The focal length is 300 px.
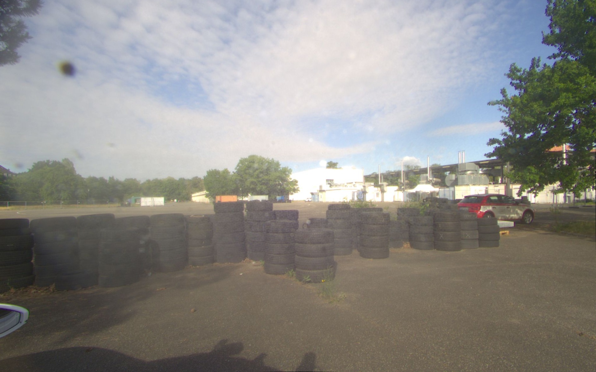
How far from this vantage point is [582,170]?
33.3 ft

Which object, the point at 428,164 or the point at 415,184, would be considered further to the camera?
the point at 415,184

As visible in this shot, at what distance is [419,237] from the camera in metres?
8.41

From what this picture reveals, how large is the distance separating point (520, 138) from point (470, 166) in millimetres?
43771

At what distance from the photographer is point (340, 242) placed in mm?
7314

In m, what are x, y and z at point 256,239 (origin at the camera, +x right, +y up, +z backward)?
(-0.92, -1.02, -6.79)

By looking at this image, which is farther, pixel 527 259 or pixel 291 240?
pixel 527 259

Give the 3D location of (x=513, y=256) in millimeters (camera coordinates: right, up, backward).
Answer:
(5171, -1489, -7319)

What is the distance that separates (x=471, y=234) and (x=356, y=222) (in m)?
3.21

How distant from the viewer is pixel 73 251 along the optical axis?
561 centimetres

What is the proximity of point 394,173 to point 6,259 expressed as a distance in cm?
7338

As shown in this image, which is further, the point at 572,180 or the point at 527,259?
the point at 572,180

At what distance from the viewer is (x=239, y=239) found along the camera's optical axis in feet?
22.1

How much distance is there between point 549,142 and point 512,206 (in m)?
4.39

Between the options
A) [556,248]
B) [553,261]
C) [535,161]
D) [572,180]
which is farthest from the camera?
[535,161]

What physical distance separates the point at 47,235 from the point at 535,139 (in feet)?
52.5

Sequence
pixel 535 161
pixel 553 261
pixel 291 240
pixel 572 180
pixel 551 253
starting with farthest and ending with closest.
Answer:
pixel 535 161
pixel 572 180
pixel 551 253
pixel 553 261
pixel 291 240

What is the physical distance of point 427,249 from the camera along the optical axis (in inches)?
325

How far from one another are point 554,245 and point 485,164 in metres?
54.4

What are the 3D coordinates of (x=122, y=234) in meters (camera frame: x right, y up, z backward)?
(-2.97, -0.69, -5.14)

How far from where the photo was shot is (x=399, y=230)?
8733 millimetres

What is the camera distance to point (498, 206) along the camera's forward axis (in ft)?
46.2

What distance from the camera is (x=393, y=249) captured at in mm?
8558
